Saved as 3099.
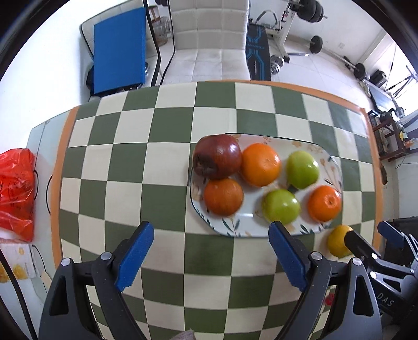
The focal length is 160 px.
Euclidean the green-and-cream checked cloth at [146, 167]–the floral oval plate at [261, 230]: 0.216 meters
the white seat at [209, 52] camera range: 0.683 meters
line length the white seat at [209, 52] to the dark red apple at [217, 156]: 0.825 meters
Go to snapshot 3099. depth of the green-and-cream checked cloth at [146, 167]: 0.265 meters
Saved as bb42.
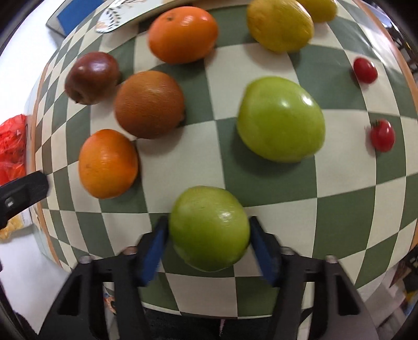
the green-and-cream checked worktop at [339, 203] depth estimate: 0.108 meters
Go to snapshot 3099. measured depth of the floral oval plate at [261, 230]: 0.225 meters
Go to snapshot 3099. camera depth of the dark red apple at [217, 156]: 0.187 meters
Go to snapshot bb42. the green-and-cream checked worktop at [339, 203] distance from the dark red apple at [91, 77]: 0.261 meters
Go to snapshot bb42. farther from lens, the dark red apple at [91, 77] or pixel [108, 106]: Pixel [108, 106]
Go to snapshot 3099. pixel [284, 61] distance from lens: 1.199 meters
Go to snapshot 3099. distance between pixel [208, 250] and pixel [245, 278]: 0.084 meters
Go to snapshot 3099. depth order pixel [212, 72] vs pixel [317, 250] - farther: Pixel [212, 72]
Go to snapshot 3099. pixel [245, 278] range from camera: 0.232 meters
